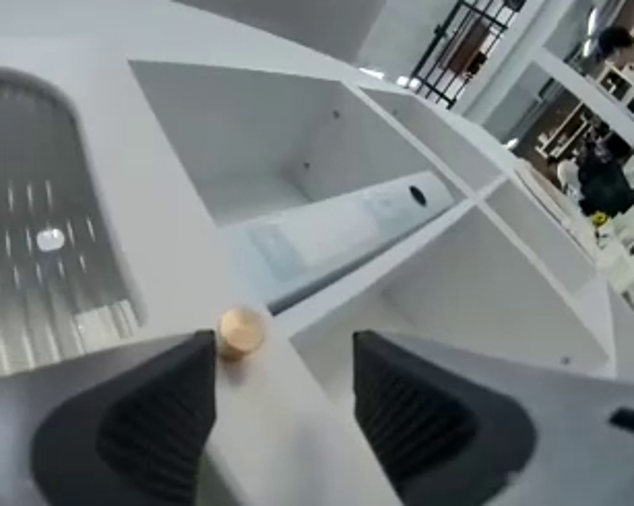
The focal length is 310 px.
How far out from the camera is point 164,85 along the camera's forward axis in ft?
1.014

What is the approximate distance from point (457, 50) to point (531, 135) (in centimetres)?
342.0

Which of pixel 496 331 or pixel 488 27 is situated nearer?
pixel 496 331

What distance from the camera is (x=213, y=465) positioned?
0.122 meters

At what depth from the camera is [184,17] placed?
1061mm

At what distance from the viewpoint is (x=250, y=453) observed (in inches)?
4.83

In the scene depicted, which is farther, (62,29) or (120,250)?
(62,29)

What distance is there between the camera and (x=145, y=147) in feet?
0.612

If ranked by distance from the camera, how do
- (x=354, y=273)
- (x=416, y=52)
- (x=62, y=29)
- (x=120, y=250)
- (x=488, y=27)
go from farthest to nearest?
1. (x=416, y=52)
2. (x=488, y=27)
3. (x=62, y=29)
4. (x=354, y=273)
5. (x=120, y=250)

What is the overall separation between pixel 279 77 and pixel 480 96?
4365mm

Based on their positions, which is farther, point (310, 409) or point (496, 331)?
point (496, 331)

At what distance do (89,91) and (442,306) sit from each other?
1.848ft

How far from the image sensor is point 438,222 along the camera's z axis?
13.64 inches

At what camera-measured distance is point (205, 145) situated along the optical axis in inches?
17.25

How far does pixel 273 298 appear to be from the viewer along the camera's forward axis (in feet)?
0.606

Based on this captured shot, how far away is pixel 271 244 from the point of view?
206 millimetres

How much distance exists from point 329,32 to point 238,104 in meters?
5.748

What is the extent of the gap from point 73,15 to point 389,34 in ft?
18.441

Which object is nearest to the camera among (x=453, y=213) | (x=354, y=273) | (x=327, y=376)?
(x=354, y=273)

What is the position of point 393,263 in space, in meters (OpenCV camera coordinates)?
(0.063, 0.010, 0.261)

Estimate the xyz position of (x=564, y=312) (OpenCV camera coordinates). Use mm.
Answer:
(353, 100, 398)

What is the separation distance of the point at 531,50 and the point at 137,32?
433.9 cm

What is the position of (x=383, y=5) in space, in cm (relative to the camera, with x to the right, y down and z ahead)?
(132.1, -442.3, 449.2)
